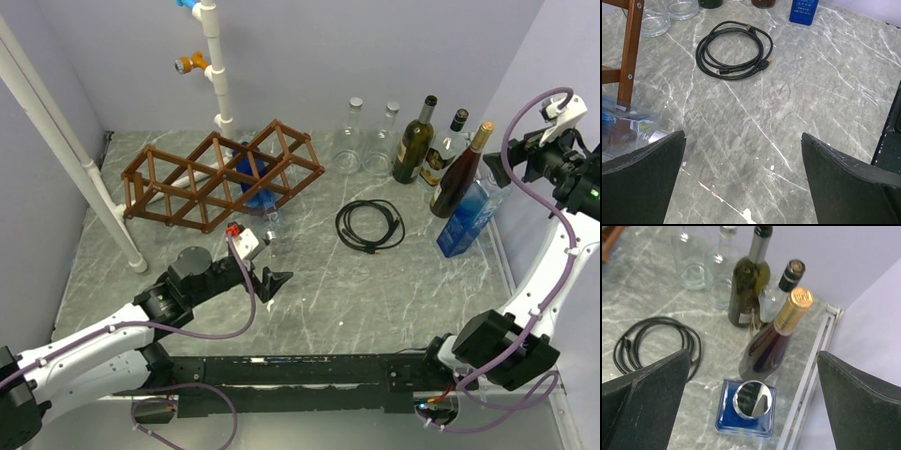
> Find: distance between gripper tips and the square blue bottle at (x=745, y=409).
approx 0.089 m
